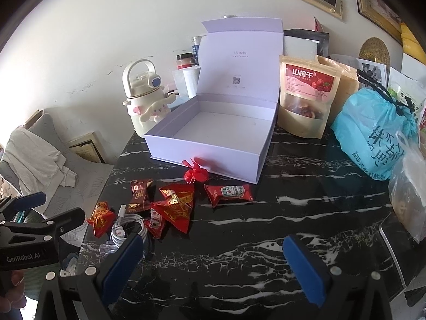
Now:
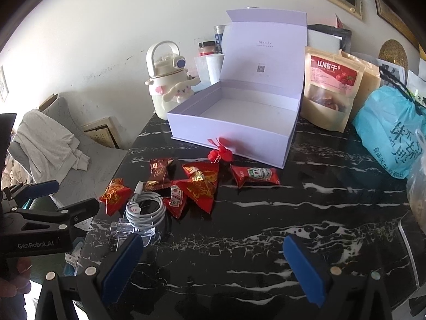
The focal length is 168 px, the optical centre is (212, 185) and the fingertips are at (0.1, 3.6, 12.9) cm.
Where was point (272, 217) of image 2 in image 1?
[245, 233]
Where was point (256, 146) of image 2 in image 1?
[229, 164]
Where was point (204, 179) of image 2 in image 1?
[179, 202]
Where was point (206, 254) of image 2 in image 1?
[186, 270]
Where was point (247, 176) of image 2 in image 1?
[220, 196]
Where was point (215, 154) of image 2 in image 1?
[190, 175]
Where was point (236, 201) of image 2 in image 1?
[211, 220]
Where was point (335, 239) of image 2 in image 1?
[309, 250]
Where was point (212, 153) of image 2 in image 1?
[187, 173]
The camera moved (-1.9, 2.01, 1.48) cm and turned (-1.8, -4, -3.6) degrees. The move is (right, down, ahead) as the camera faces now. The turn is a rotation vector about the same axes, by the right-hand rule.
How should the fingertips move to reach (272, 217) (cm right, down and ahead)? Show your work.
In image 1: (245, 233)
Lens distortion: too large to triangulate
Depth ≈ 19.4 cm
Right of the camera ≈ 7.3 cm
Down from the camera ≈ 3.9 cm
From the fingertips = (right, down, depth) - fingertips = (7.3, 3.9, 19.4) - (0.1, 3.6, 12.9) = (7.2, 0.3, 6.5) cm
Between the fingers? no
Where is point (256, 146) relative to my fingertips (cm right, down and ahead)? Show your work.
In image 1: (229, 164)
Lens distortion: too large to triangulate
Depth ≈ 23.8 cm
Right of the camera ≈ 6.5 cm
Down from the camera ≈ -5.7 cm
From the fingertips = (right, down, depth) - fingertips = (6.5, -5.7, 23.8) - (0.1, 3.6, 12.9) = (6.4, -9.3, 10.9) cm
Between the fingers? no
